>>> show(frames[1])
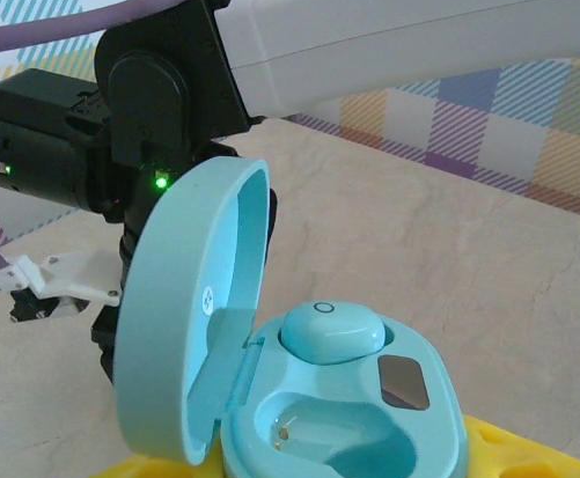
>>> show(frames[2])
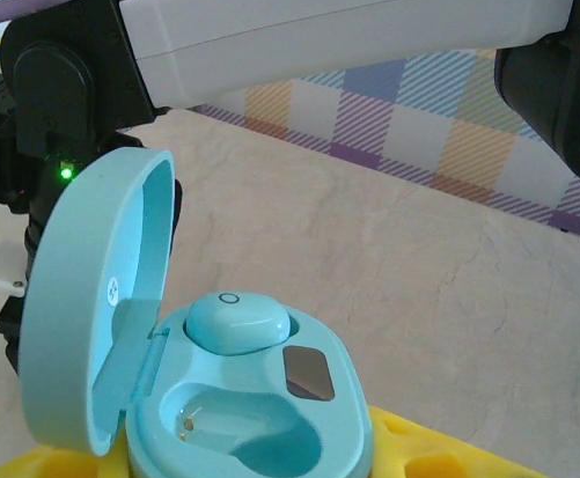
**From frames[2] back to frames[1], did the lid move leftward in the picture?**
no

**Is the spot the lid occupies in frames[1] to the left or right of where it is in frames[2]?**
right

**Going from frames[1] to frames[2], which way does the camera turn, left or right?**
right

